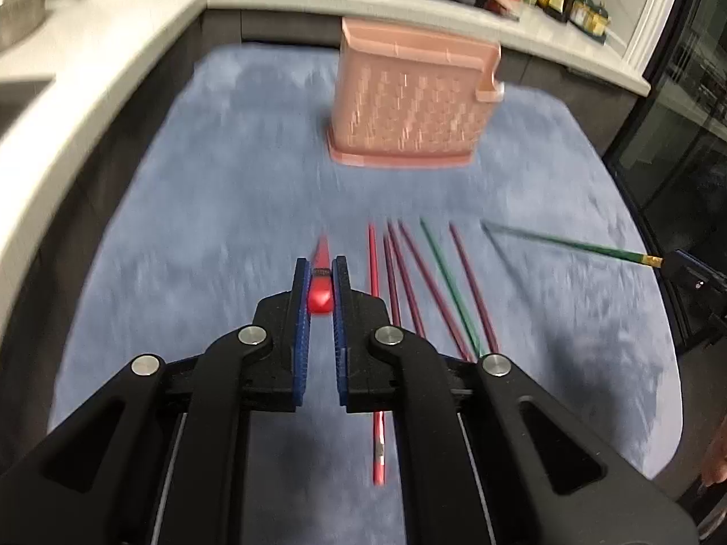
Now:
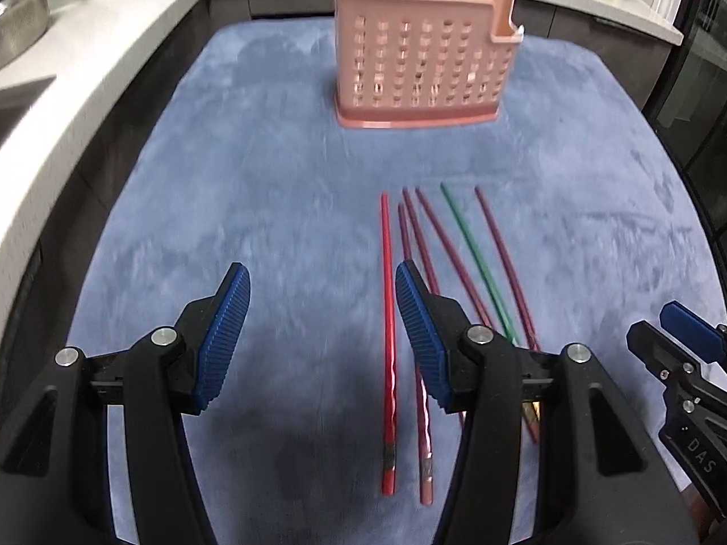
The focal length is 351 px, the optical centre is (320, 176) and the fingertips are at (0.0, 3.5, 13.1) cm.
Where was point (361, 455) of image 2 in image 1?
[353, 449]
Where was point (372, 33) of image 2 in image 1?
[373, 84]
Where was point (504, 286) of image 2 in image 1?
[472, 309]
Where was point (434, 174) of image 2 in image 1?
[414, 209]
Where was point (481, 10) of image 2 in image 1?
[471, 72]
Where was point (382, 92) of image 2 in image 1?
[375, 135]
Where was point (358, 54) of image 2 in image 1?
[359, 101]
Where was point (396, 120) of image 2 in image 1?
[383, 160]
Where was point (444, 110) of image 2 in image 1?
[426, 154]
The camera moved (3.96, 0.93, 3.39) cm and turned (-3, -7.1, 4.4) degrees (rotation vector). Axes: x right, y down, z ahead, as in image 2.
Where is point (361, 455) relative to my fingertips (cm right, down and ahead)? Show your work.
Match in image 1: (353, 449)
Lens distortion: too large to triangulate
Depth by eye ≈ 17.1 cm
Right of the camera ≈ 2.6 cm
Down from the camera ≈ 17.9 cm
From the fingertips = (right, down, depth) - fingertips = (2.6, 17.9, 17.1) - (0.0, 3.5, 13.1) = (2.6, 14.4, 4.0) cm
If I closed now, would that point be between the fingertips? no
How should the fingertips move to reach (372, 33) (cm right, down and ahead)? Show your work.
Match in image 1: (373, 84)
Lens distortion: small
Without the rotation = (373, 84) rotated by (3, 7.1, -4.4) degrees = (411, 56)
Shift in x = 411 - 372 = 39 px
Pixels from centre = 411 - 320 = 91 px
Depth = (focal length × move right - pixels from centre × move ahead) / shift = (351 × 3.96 - 91 × 3.39) / 39 = (1389.96 - 308.49) / 39 = 1081.47 / 39 = 27.7 cm
Right of the camera ≈ 4.4 cm
Down from the camera ≈ -12.1 cm
From the fingertips = (right, down, depth) - fingertips = (4.4, -12.1, 27.7) - (0.0, 3.5, 13.1) = (4.4, -15.6, 14.6) cm
If I closed now, would that point be between the fingertips? no
